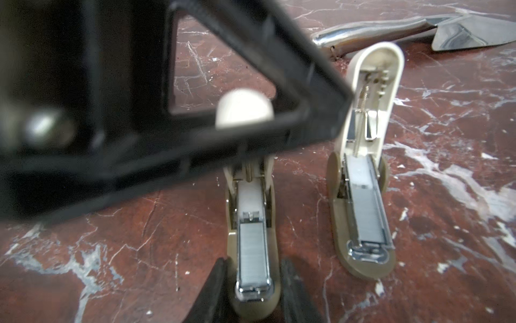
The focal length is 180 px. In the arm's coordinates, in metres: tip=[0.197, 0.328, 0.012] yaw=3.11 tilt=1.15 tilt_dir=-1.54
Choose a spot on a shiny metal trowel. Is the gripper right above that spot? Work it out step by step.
Shiny metal trowel: pixel (463, 31)
Where the gripper would land: (249, 266)
Offset right in the picture ≈ 0.246 m
Offset up in the picture ≈ 0.218 m
Picture right, in the arm's axes = (cos(yaw), sin(yaw)) = (cos(3.11), sin(3.11)) = (-1.000, 0.032)
Picture up, in the arm's axes = (-sin(yaw), cos(yaw)) = (-0.032, -1.000)
Move = offset right * picture right + offset up * picture up = 0.246 * (-1.000, 0.032) + 0.218 * (-0.032, -1.000) = (-0.253, -0.210) m
New position = tip + move = (0.197, 0.328) + (-0.253, -0.210) = (-0.056, 0.118) m
Length of the move = sqrt((-0.253)^2 + (-0.210)^2) = 0.329 m
Lined up (within 0.02 m)? 0.329 >= 0.02, so no
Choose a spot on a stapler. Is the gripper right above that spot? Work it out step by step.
Stapler: pixel (357, 171)
Where the gripper would land: (249, 266)
Offset right in the picture ≈ 0.066 m
Offset up in the picture ≈ 0.043 m
Picture right, in the arm's axes = (cos(yaw), sin(yaw)) = (cos(3.11), sin(3.11)) = (-1.000, 0.032)
Picture up, in the arm's axes = (-sin(yaw), cos(yaw)) = (-0.032, -1.000)
Move = offset right * picture right + offset up * picture up = 0.066 * (-1.000, 0.032) + 0.043 * (-0.032, -1.000) = (-0.067, -0.041) m
New position = tip + move = (0.197, 0.328) + (-0.067, -0.041) = (0.130, 0.287) m
Length of the move = sqrt((-0.067)^2 + (-0.041)^2) = 0.079 m
Lined up (within 0.02 m)? 0.079 >= 0.02, so no
